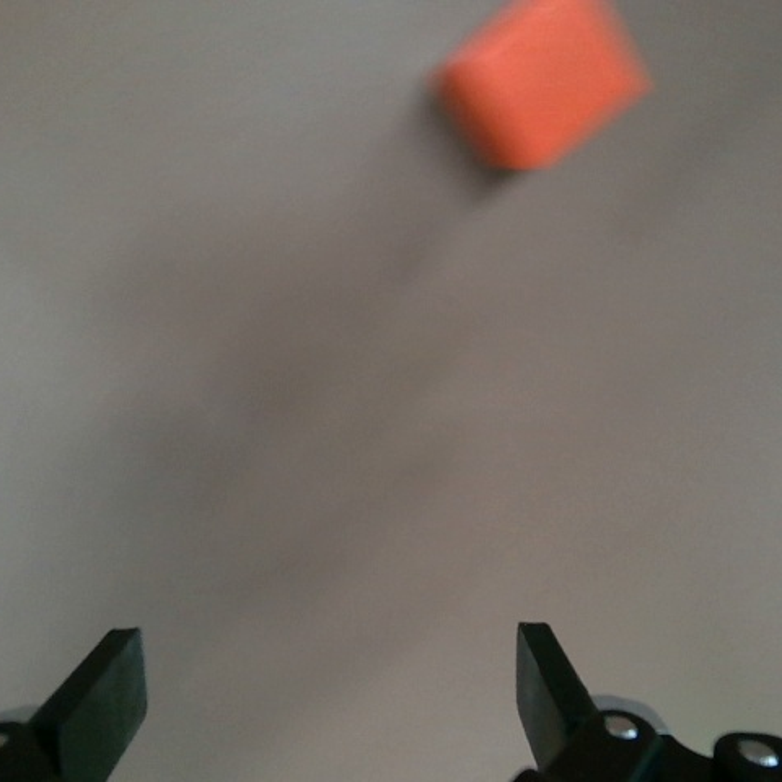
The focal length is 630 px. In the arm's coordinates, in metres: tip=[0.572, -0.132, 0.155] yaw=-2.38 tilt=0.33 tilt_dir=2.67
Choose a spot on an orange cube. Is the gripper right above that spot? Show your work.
Orange cube: pixel (551, 69)
Spot straight below the gripper: (312, 395)
Gap right in the picture ≈ 0.094 m
Gap up in the picture ≈ 0.140 m
Picture right, in the arm's axes = (cos(yaw), sin(yaw)) = (cos(-2.38), sin(-2.38)) = (-0.724, -0.690)
Picture up, in the arm's axes = (-sin(yaw), cos(yaw)) = (0.690, -0.724)
Move = gap right × picture right + gap up × picture up = 0.094 × (-0.724, -0.690) + 0.140 × (0.690, -0.724) = (0.029, -0.166) m
Target = tip + move = (0.572, -0.132) + (0.029, -0.166) = (0.601, -0.298) m
Length of the move = √(0.029² + (-0.166)²) = 0.169 m
Lined up (within 0.02 m)? 0.169 ≥ 0.02, so no
